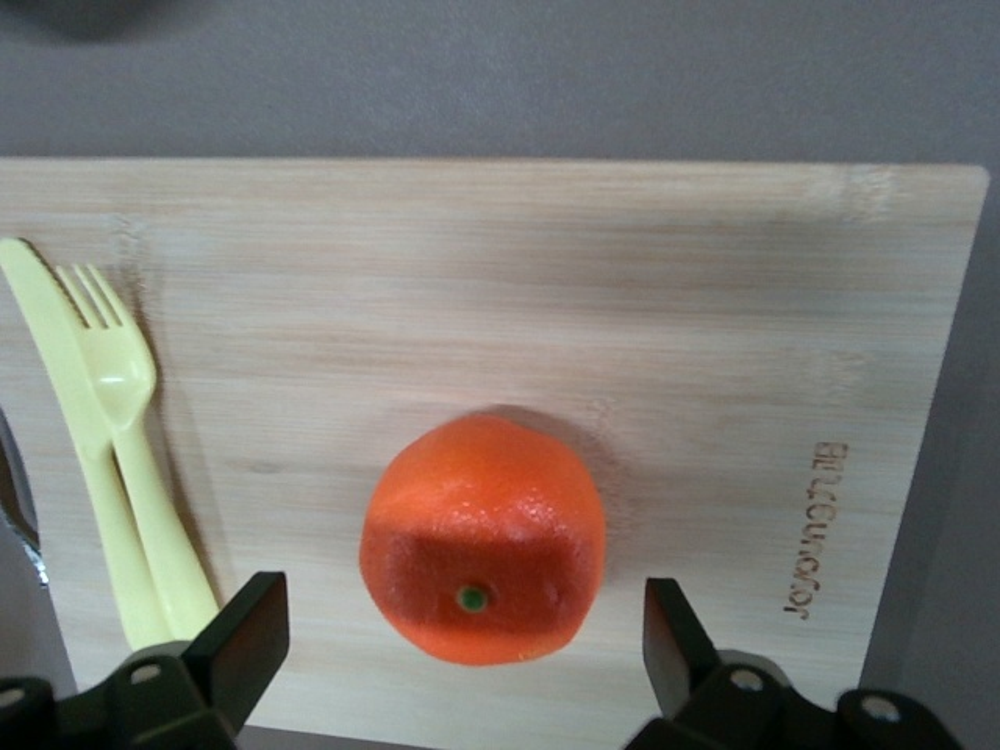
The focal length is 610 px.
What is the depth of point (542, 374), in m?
0.199
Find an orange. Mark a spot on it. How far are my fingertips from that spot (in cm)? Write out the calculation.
Where the fingertips would meet: at (466, 610), depth: about 16.4 cm
Orange: at (485, 522), depth: about 16.0 cm
Ahead = object depth - fingertip depth = 16.0 - 16.4 = -0.4 cm
Right of the fingertips: about 0.5 cm
Down from the fingertips: about -2.5 cm
Total distance = sqrt(ahead^2 + right^2 + down^2) = sqrt((-0.4)^2 + 0.5^2 + (-2.5)^2) = 2.6 cm
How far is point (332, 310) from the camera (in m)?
0.201
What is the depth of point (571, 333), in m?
0.194
